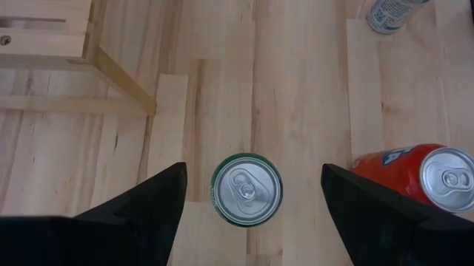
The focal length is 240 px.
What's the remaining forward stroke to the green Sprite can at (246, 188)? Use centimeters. 7 cm
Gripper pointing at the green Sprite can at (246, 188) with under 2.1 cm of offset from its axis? nope
